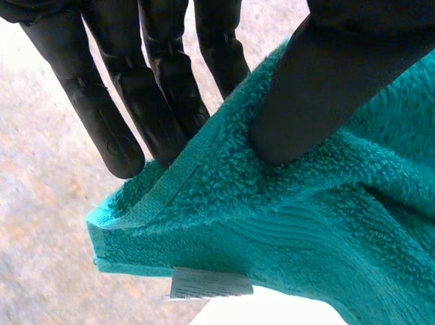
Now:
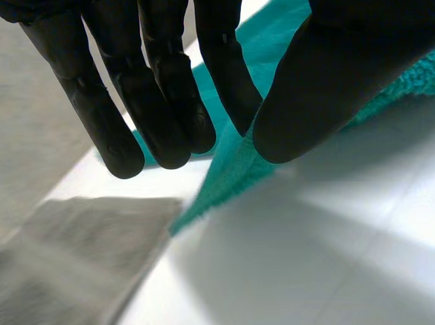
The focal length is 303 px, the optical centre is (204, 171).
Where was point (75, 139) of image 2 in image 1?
[182, 312]
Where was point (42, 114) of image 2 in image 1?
[161, 292]
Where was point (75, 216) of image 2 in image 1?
out of view
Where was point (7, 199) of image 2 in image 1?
out of view
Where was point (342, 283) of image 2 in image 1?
out of view
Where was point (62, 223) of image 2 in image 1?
out of view
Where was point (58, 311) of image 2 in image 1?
out of view
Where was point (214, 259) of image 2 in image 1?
out of view
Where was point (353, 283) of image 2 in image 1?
out of view
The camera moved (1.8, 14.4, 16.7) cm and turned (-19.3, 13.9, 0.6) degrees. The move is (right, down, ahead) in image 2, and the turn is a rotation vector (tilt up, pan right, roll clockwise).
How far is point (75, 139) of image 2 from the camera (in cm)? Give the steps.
Same point in image 1: (182, 312)
Lens distortion: small
Corrected for the turn = (182, 312) rotated by (19.3, -13.9, -0.6) degrees = (111, 205)
Shift in y = 205 - 139 = 66 px
Pixels from centre = 205 - 171 = 34 px
Depth = (focal length × move down - pixels from centre × move ahead) / shift = (303 × 14.4 - 34 × 16.7) / 66 = (4363.2 - 567.8) / 66 = 3795.4 / 66 = 57.5 cm
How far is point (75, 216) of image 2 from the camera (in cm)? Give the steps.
Same point in image 1: out of view, so can't triangulate
Depth ≈ 34.2 cm
